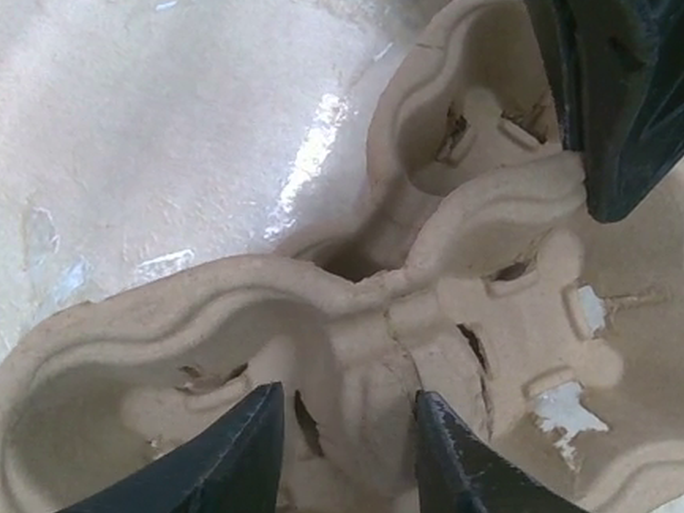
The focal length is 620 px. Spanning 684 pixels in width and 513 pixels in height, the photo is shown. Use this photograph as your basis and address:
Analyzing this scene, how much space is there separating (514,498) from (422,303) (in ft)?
0.282

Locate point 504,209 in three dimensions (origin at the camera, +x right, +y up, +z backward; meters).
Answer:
(0.045, 0.013, -0.169)

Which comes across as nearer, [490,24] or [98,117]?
[490,24]

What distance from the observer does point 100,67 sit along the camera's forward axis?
0.279m

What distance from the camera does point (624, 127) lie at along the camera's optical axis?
136mm

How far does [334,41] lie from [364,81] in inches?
0.91

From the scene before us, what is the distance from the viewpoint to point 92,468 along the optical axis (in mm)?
168

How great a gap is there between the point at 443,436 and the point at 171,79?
0.226 meters

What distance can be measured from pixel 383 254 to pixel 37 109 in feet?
0.543

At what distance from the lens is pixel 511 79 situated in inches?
10.12

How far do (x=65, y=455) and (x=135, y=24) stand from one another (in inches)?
7.76

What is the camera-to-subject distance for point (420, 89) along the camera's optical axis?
0.226m

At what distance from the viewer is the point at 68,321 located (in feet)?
0.510

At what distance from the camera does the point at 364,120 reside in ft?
0.927

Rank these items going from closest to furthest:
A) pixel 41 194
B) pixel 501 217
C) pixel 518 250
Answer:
1. pixel 501 217
2. pixel 518 250
3. pixel 41 194

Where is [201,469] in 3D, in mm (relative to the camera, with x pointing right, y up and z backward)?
(-21, -32, -91)

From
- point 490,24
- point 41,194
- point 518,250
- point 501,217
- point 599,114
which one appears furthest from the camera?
point 41,194

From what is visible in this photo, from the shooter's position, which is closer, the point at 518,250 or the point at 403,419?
the point at 403,419

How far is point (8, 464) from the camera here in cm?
14.8

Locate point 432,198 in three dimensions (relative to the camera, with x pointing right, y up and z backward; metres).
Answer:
(0.033, 0.021, -0.223)

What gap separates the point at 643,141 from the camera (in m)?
0.150

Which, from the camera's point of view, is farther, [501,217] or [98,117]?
[98,117]

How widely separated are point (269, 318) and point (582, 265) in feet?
0.368
